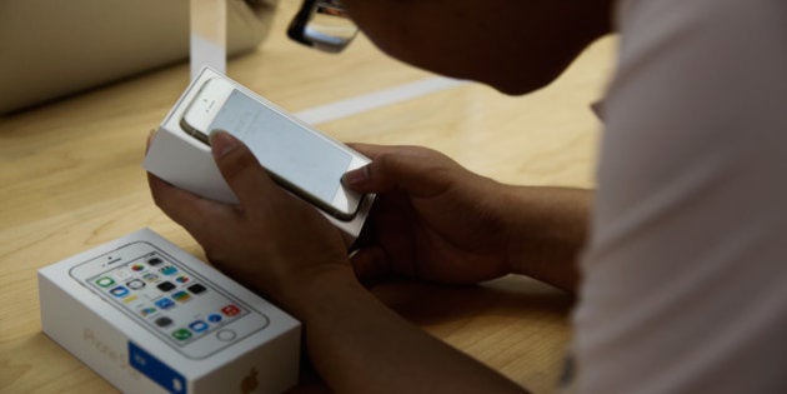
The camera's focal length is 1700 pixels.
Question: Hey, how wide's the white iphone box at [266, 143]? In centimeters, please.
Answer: 6 cm.

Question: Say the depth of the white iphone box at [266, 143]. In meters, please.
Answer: 1.00 m.

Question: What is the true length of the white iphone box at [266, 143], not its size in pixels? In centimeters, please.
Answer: 13 cm.

